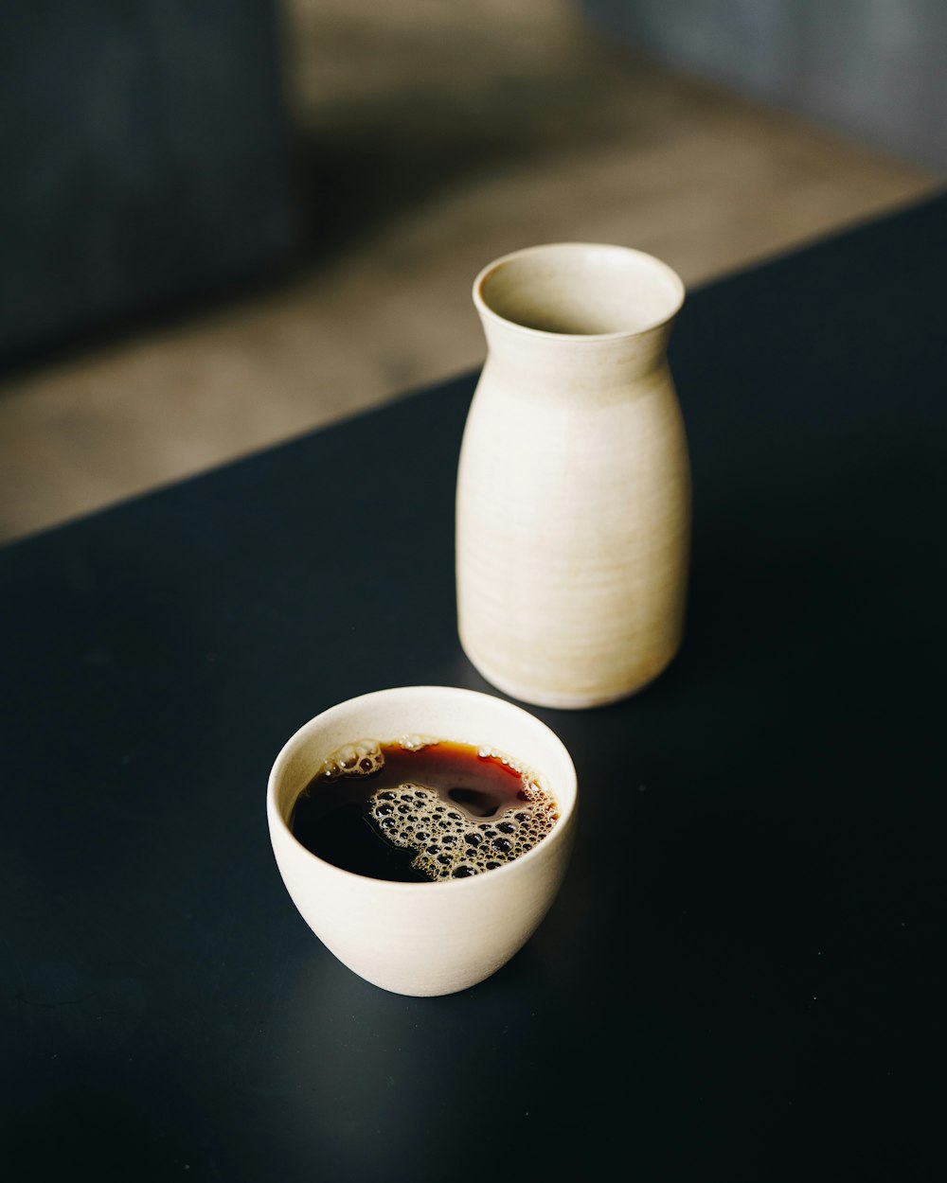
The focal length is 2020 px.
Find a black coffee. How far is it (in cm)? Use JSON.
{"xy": [420, 810], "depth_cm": 62.9}
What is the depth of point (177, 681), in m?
0.736
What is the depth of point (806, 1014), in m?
0.613
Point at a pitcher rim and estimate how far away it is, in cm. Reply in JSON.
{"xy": [577, 336], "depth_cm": 66.3}
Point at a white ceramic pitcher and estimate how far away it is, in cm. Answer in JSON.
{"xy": [574, 477], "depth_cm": 67.5}
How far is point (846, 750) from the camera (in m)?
0.707
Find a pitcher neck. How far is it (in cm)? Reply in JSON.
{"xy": [573, 356], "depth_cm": 65.4}
